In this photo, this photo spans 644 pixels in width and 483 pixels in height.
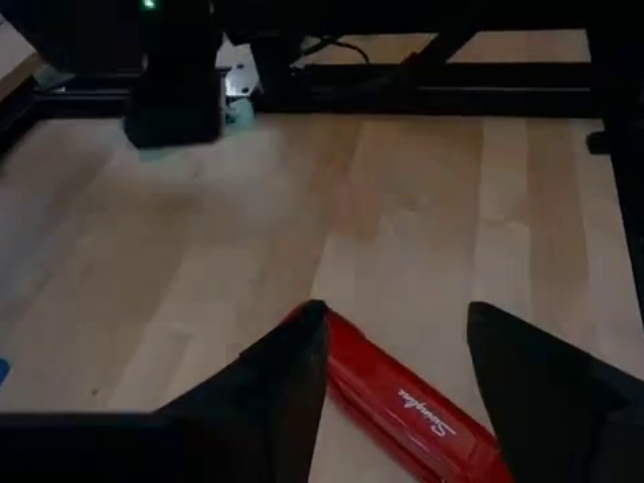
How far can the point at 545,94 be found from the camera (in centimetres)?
44.9

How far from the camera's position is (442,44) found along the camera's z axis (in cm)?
45.1

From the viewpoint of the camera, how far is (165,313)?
382 millimetres

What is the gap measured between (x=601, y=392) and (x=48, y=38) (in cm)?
26.9

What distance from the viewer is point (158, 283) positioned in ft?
1.331

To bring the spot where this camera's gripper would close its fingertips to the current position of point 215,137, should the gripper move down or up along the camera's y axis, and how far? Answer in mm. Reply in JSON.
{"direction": "up", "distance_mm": 92}

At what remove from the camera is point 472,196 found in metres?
0.395

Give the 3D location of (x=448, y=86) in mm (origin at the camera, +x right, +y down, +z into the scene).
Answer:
(146, -179, 490)

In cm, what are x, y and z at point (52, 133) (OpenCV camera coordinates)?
(-36.6, -14.8, 62.1)

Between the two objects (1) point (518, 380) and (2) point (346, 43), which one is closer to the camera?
(1) point (518, 380)

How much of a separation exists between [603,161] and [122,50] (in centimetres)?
40.2

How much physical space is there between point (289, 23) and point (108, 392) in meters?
0.385

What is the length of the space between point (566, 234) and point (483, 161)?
11.2 centimetres

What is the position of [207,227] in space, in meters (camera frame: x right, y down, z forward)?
(-0.112, -0.014, 0.440)

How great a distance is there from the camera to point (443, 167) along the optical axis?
0.428 meters

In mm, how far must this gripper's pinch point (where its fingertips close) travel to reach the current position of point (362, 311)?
237

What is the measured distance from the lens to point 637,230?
13.09 inches

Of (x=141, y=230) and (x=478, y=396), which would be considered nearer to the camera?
(x=478, y=396)

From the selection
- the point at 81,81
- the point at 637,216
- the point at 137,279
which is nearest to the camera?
the point at 637,216

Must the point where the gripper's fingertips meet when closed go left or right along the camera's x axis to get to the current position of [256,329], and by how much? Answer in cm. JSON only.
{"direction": "left", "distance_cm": 7.1}

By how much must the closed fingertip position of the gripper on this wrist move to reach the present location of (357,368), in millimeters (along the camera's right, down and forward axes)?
(3, 58, 157)

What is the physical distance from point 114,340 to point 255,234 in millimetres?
149

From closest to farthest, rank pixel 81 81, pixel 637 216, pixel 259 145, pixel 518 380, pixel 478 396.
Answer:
pixel 518 380 → pixel 478 396 → pixel 637 216 → pixel 259 145 → pixel 81 81

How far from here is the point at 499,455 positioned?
0.211 meters

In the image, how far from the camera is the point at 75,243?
18.31 inches

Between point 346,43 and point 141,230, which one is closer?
point 141,230

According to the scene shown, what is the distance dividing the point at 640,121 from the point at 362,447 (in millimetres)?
412
